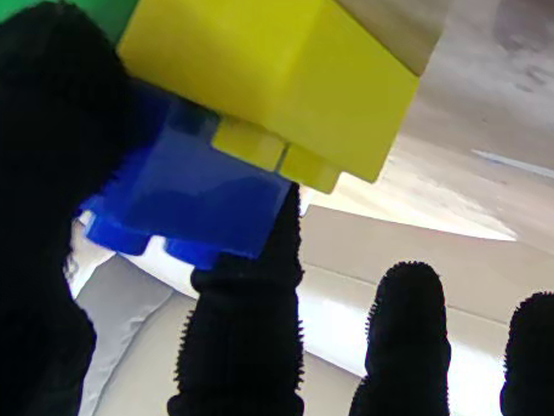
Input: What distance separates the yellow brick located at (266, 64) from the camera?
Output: About 8.0 cm from the camera.
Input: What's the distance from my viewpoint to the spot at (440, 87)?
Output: Around 10.7 cm.
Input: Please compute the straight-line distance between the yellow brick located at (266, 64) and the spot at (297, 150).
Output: It comes to 1.2 cm.
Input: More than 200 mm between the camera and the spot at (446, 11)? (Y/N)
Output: N
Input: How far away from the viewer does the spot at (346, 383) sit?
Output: Looks like 57.5 cm.
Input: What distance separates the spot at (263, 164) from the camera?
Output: 8.2 cm.
